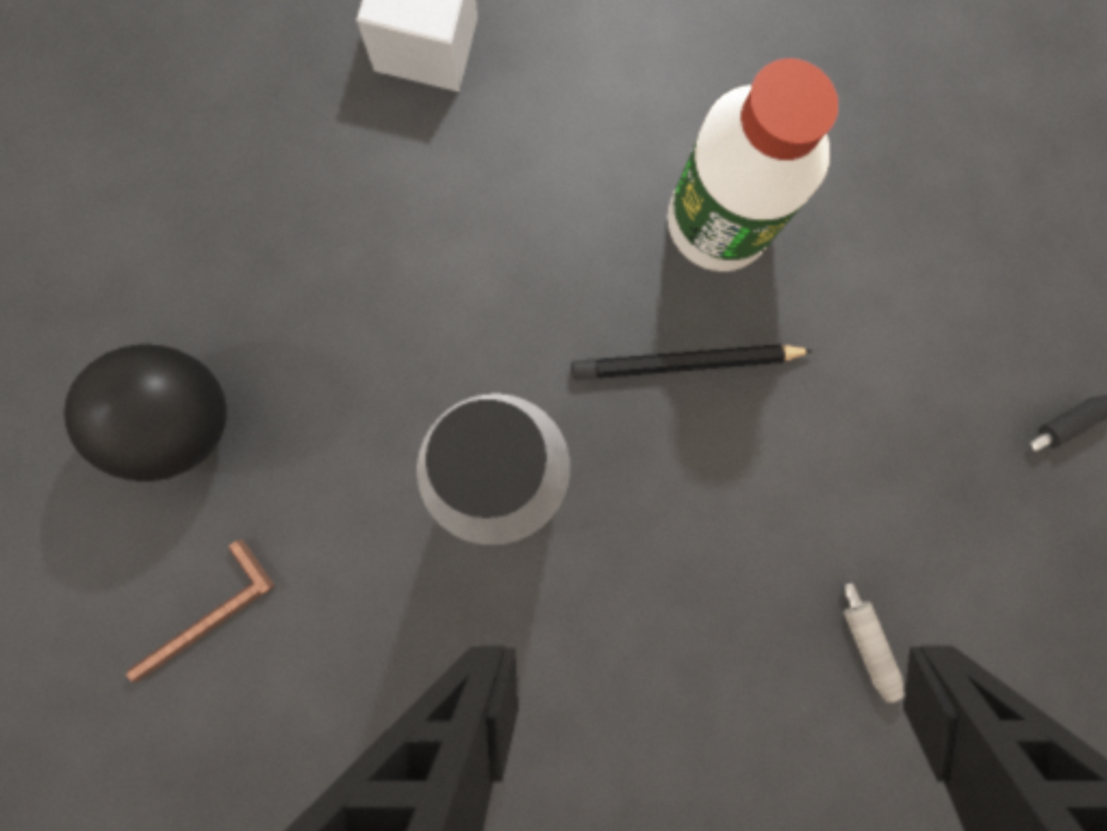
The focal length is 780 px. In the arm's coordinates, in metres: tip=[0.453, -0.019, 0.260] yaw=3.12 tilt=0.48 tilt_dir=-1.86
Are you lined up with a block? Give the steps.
Block: pixel (420, 16)
Spot straight below the gripper: (594, 574)
Error right in the picture ≈ -0.077 m
Error up in the picture ≈ 0.223 m
Picture right, in the arm's axes = (cos(yaw), sin(yaw)) = (cos(3.12), sin(3.12)) = (-1.000, 0.022)
Picture up, in the arm's axes = (-sin(yaw), cos(yaw)) = (-0.022, -1.000)
Move = error right × picture right + error up × picture up = -0.077 × (-1.000, 0.022) + 0.223 × (-0.022, -1.000) = (0.072, -0.225) m
Target = tip + move = (0.453, -0.019) + (0.072, -0.225) = (0.525, -0.244) m
Length of the move = √(0.072² + (-0.225)²) = 0.236 m
Lined up (within 0.02 m)? 0.236 ≥ 0.02, so no
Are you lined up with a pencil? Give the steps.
Pencil: pixel (682, 361)
Spot straight below the gripper: (594, 574)
Error right in the picture ≈ 0.036 m
Error up in the picture ≈ 0.091 m
Picture right, in the arm's axes = (cos(yaw), sin(yaw)) = (cos(3.12), sin(3.12)) = (-1.000, 0.022)
Picture up, in the arm's axes = (-sin(yaw), cos(yaw)) = (-0.022, -1.000)
Move = error right × picture right + error up × picture up = 0.036 × (-1.000, 0.022) + 0.091 × (-0.022, -1.000) = (-0.038, -0.090) m
Target = tip + move = (0.453, -0.019) + (-0.038, -0.090) = (0.415, -0.109) m
Length of the move = √((-0.038)² + (-0.090)²) = 0.098 m
Lined up (within 0.02 m)? 0.098 ≥ 0.02, so no
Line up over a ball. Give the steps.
Ball: pixel (146, 413)
Spot straight below the gripper: (594, 574)
Error right in the picture ≈ -0.158 m
Error up in the picture ≈ 0.058 m
Picture right, in the arm's axes = (cos(yaw), sin(yaw)) = (cos(3.12), sin(3.12)) = (-1.000, 0.022)
Picture up, in the arm's axes = (-sin(yaw), cos(yaw)) = (-0.022, -1.000)
Move = error right × picture right + error up × picture up = -0.158 × (-1.000, 0.022) + 0.058 × (-0.022, -1.000) = (0.157, -0.061) m
Target = tip + move = (0.453, -0.019) + (0.157, -0.061) = (0.610, -0.080) m
Length of the move = √(0.157² + (-0.061)²) = 0.168 m
Lined up before moving (within 0.02 m)? 0.168 ≥ 0.02, so no
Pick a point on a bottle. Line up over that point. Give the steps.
Bottle: pixel (493, 469)
Spot straight below the gripper: (594, 574)
Error right in the picture ≈ -0.037 m
Error up in the picture ≈ 0.035 m
Picture right, in the arm's axes = (cos(yaw), sin(yaw)) = (cos(3.12), sin(3.12)) = (-1.000, 0.022)
Picture up, in the arm's axes = (-sin(yaw), cos(yaw)) = (-0.022, -1.000)
Move = error right × picture right + error up × picture up = -0.037 × (-1.000, 0.022) + 0.035 × (-0.022, -1.000) = (0.036, -0.036) m
Target = tip + move = (0.453, -0.019) + (0.036, -0.036) = (0.489, -0.055) m
Length of the move = √(0.036² + (-0.036)²) = 0.051 m
Lined up before moving (within 0.02 m)? 0.051 ≥ 0.02, so no
